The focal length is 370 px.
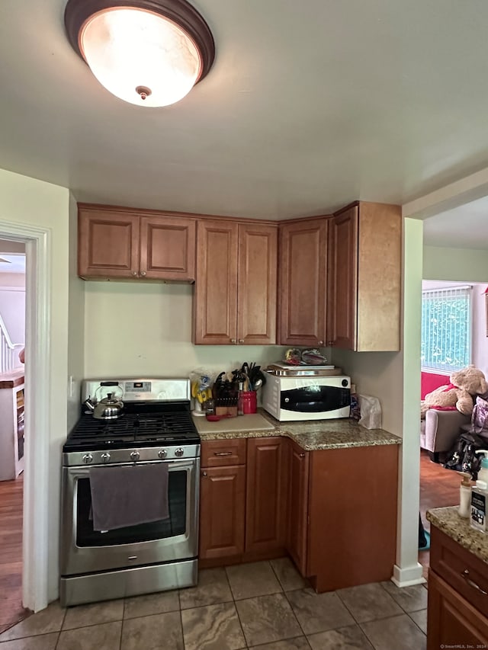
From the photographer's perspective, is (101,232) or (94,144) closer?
(94,144)

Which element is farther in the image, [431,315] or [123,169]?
[431,315]

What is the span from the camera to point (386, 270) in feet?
7.55

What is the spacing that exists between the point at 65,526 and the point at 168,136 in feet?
6.79

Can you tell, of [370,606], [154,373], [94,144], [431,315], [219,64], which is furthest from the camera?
[431,315]

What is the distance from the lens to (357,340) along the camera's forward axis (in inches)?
88.9

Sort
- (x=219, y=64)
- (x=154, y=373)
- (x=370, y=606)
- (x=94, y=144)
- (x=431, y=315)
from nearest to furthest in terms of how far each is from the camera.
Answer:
(x=219, y=64), (x=94, y=144), (x=370, y=606), (x=154, y=373), (x=431, y=315)

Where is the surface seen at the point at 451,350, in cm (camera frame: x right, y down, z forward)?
(313, 39, 553)

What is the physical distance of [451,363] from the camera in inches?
218

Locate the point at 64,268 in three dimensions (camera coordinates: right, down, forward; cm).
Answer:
(-103, -32, 209)

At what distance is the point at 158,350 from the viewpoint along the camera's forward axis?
285 centimetres

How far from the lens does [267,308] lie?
2.72m

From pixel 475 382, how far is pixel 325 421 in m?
2.84

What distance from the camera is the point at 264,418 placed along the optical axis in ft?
8.73

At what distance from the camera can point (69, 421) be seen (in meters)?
2.18

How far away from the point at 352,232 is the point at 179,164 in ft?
3.75

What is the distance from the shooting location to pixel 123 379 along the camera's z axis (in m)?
2.70

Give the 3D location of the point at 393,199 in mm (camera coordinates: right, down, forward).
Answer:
(900, -756, 2203)

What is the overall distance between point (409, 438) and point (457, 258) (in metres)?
2.11

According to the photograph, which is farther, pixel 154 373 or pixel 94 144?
pixel 154 373

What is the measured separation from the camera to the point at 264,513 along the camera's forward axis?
7.79 ft

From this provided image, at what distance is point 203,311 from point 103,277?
72 cm

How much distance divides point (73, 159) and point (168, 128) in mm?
585
